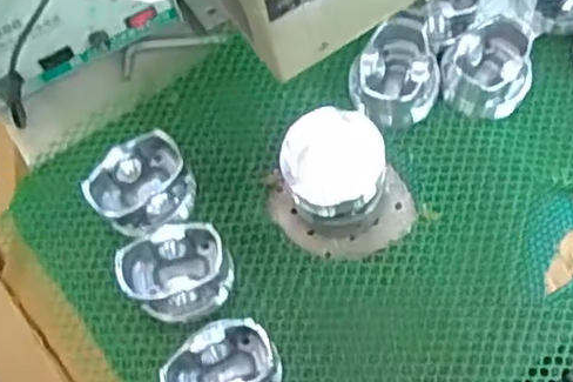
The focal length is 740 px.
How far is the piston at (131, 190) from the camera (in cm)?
63.1
